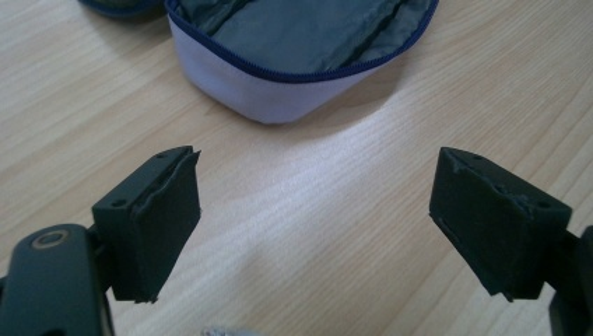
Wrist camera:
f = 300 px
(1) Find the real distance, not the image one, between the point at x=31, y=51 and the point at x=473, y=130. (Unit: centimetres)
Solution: About 30.5 cm, straight-line.
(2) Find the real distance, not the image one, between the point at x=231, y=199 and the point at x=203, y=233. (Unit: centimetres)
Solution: About 2.4 cm, straight-line.
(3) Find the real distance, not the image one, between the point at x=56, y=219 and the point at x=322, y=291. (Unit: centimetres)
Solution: About 15.1 cm, straight-line.
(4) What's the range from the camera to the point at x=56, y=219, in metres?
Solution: Approximately 0.167 m.
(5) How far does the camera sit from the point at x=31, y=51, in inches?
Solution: The depth is 8.3 in.
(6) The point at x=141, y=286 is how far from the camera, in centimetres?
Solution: Somewhere near 7.3 cm.
